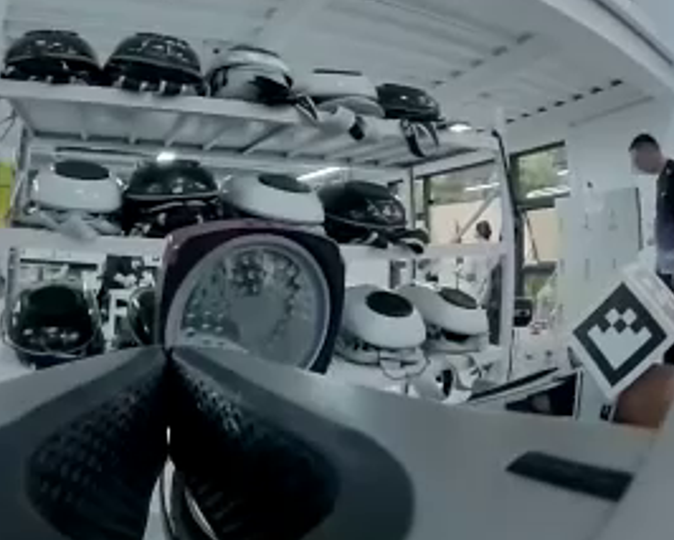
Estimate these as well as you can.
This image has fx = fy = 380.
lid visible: YES
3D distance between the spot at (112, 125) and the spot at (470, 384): 1.64 m
